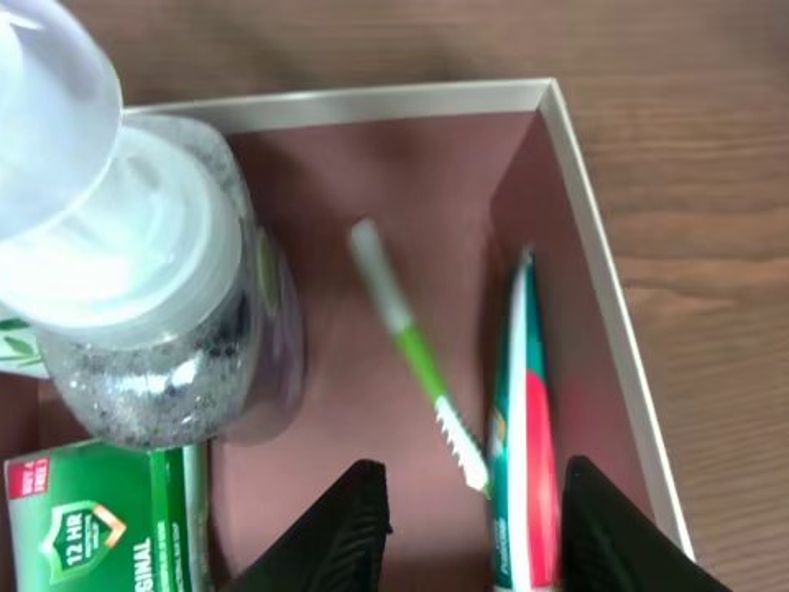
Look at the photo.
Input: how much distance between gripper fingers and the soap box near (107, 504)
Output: 132 mm
